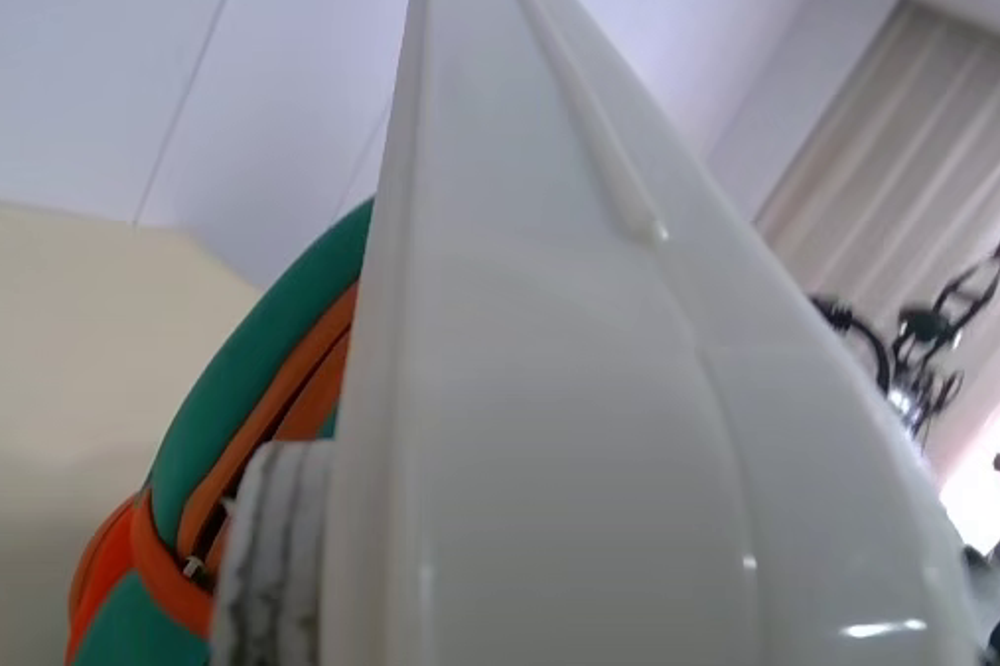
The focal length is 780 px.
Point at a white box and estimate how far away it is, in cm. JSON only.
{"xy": [600, 560], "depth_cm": 5.8}
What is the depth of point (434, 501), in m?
0.060
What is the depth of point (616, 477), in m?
0.061
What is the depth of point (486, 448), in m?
0.062
